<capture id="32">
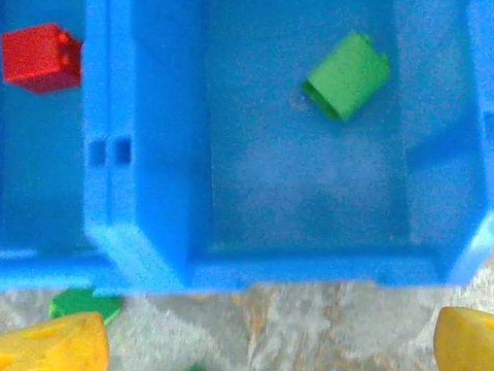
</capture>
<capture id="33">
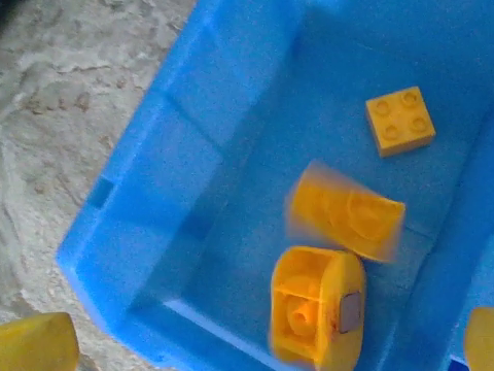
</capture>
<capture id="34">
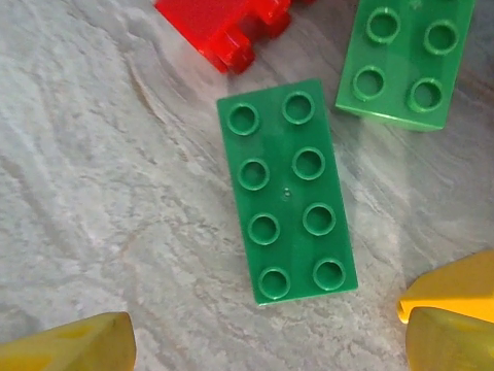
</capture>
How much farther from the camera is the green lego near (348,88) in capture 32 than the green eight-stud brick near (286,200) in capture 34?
11.8 cm
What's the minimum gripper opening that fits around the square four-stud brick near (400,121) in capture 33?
3.2 cm
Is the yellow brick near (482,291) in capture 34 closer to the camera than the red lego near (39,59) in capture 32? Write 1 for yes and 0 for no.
1
